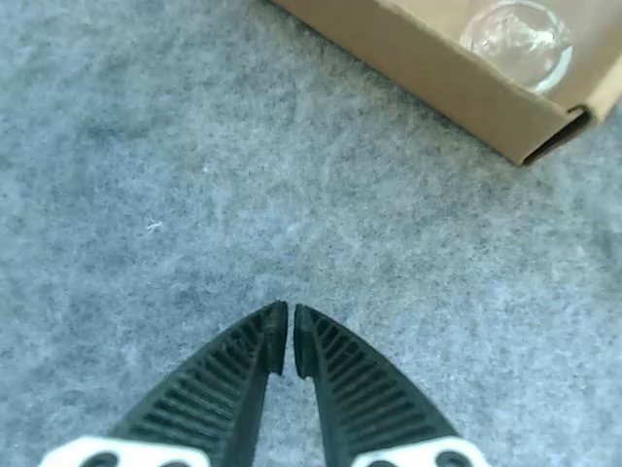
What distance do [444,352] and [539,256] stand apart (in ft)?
0.14

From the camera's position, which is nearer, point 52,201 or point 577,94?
point 577,94

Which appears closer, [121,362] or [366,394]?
[366,394]

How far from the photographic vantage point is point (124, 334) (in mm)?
146

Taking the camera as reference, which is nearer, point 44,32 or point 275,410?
point 275,410

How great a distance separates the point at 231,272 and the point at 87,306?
0.05 metres

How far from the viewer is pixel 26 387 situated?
0.14m

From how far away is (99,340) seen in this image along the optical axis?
14.6cm

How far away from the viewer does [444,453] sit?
0.08 metres

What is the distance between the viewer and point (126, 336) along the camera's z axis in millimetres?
146

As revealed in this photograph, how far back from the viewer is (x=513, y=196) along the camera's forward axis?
0.476 feet

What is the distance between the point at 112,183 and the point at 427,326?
0.390ft

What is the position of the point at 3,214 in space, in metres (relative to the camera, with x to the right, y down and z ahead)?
(-0.114, -0.007, 0.157)

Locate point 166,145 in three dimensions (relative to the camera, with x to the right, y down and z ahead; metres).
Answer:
(-0.056, -0.032, 0.157)

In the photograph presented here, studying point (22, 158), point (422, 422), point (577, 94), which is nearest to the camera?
point (422, 422)

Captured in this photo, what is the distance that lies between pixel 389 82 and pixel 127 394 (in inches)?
5.38

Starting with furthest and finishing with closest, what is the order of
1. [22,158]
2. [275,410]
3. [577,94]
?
[22,158] → [275,410] → [577,94]

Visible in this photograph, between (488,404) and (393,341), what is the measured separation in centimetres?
3.4

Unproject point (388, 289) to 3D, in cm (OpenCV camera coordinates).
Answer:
(2.2, 1.8, 14.3)

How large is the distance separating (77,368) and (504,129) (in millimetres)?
155

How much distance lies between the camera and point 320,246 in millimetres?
147

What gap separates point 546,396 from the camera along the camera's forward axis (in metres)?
0.13

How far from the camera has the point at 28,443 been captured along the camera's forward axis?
0.14 metres
